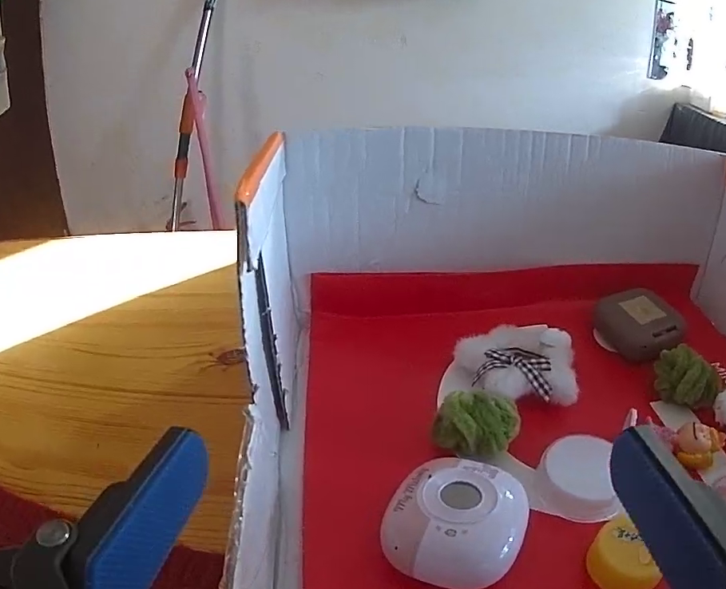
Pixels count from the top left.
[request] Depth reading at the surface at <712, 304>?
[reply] 26.4 centimetres
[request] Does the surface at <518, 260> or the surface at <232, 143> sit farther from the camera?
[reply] the surface at <232, 143>
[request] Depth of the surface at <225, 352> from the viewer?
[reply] 26.8 centimetres
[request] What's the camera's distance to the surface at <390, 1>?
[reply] 104.0 centimetres
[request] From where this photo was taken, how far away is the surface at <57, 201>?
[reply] 133.8 centimetres
